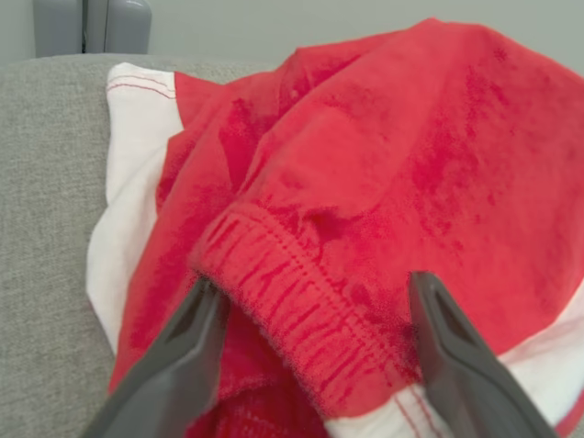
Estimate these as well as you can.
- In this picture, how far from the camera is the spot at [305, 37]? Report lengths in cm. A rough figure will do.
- I'd estimate 57 cm.
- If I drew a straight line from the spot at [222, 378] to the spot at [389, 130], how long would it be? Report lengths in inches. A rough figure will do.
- About 3 in apart.
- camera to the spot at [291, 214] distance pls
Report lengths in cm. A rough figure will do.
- 10 cm, roughly.
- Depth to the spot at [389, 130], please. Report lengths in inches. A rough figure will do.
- About 5 in.
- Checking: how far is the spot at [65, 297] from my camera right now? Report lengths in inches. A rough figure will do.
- I'd say 6 in.
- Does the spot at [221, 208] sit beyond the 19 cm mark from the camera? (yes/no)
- no
